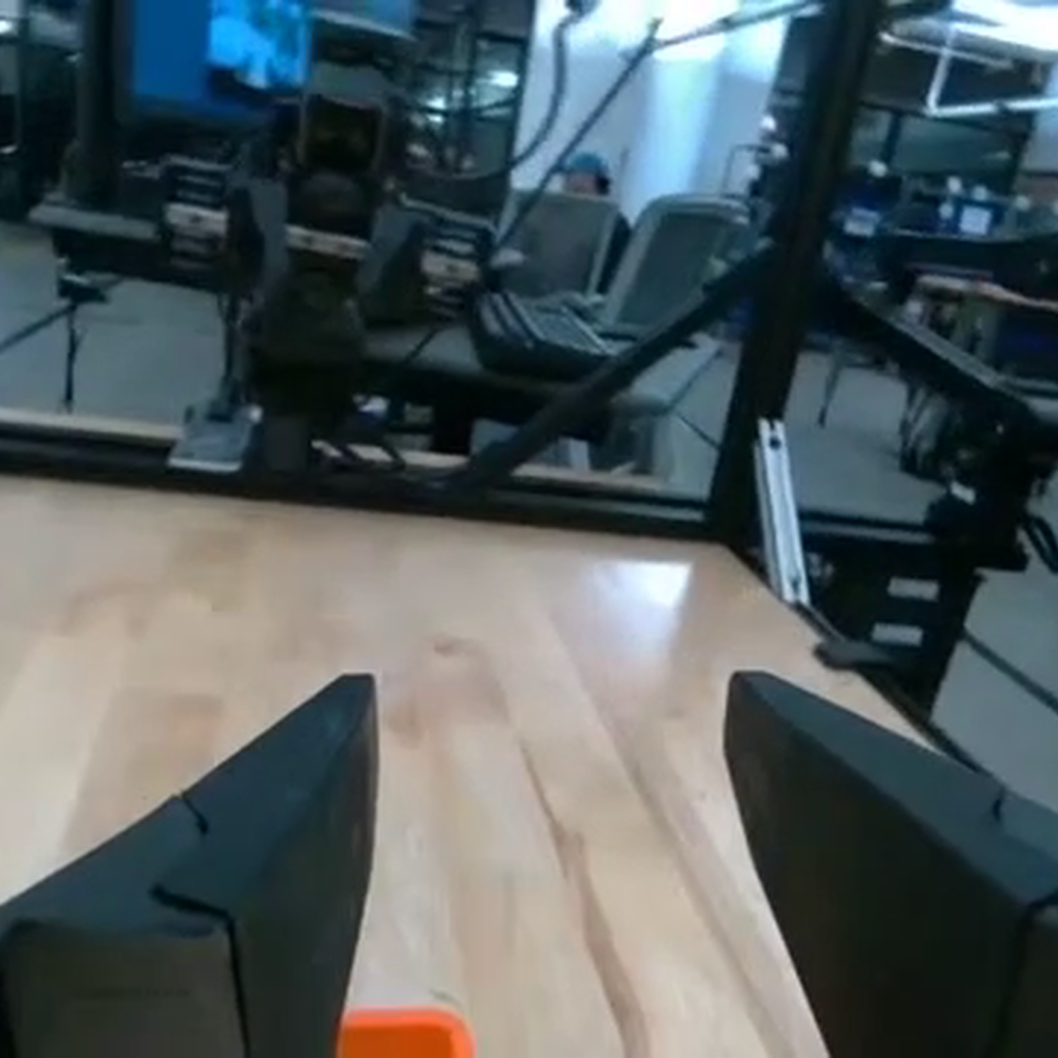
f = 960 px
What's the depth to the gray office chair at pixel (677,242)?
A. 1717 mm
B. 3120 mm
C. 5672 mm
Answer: A
